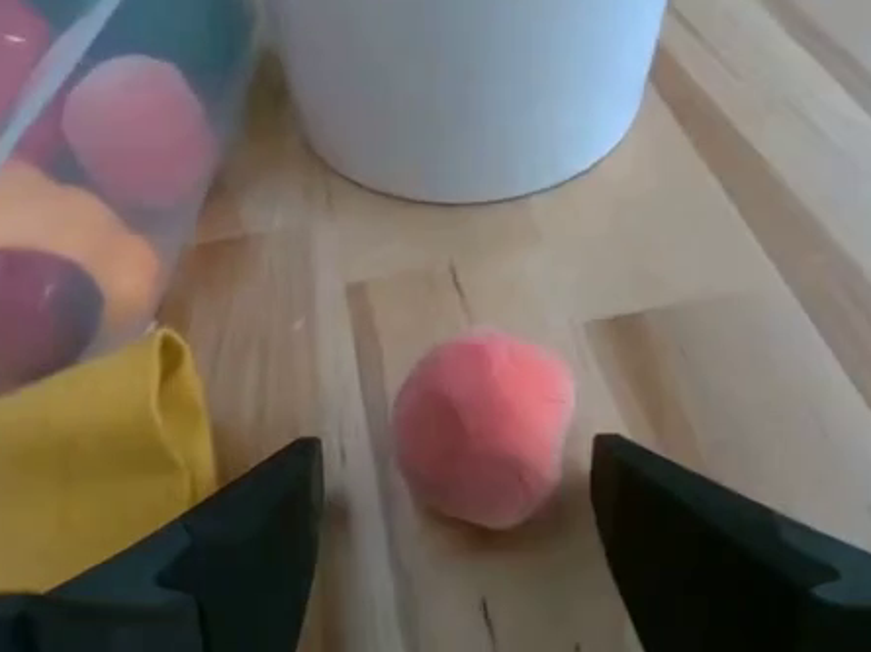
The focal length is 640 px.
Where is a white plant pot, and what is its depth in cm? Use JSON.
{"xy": [468, 96], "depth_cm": 12.7}
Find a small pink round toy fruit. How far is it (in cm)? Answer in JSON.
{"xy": [486, 398], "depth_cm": 9.8}
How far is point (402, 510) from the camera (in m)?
0.112
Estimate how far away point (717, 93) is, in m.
0.166
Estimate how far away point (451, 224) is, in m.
0.148
